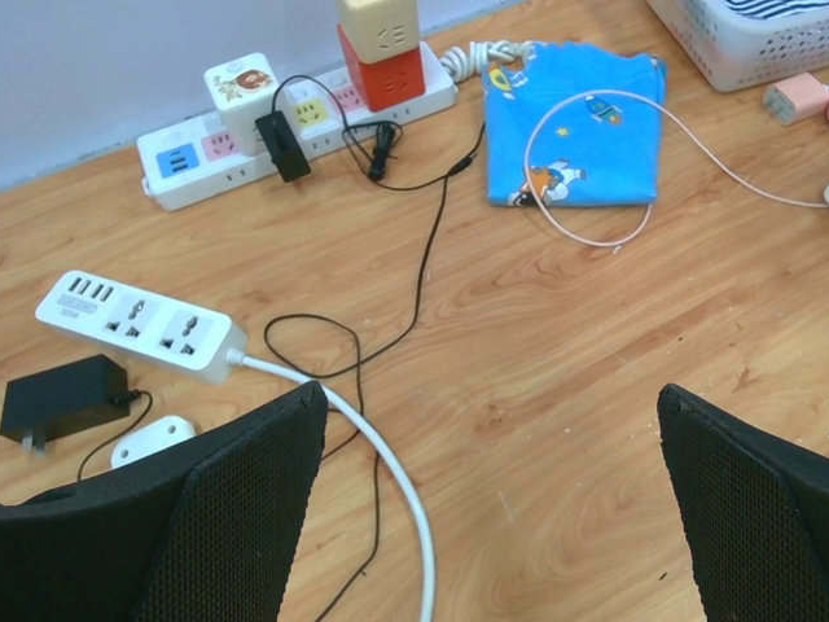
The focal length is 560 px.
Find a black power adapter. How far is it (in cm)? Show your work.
Pixel: (62, 401)
Endpoints: (50, 368), (77, 431)
Apparent size = √((77 − 50)² + (431 − 368)²) = 69 px
Real size ≈ 5.1 cm
Distance from the camera = focal length × real size / apparent size = 560 × 5.1 / 69 = 41.4 cm
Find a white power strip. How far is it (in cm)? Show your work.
Pixel: (154, 327)
Endpoints: (131, 354), (152, 293)
Apparent size = √((152 − 131)² + (354 − 293)²) = 65 px
Real size ≈ 5.1 cm
Distance from the camera = focal length × real size / apparent size = 560 × 5.1 / 65 = 43.9 cm
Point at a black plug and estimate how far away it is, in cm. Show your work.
Pixel: (288, 156)
Endpoints: (267, 115), (298, 178)
Apparent size = √((298 − 267)² + (178 − 115)²) = 70 px
Real size ≈ 5.8 cm
Distance from the camera = focal length × real size / apparent size = 560 × 5.8 / 70 = 46.4 cm
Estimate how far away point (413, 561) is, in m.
0.37
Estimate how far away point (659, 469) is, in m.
0.40
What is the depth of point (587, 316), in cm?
45.9
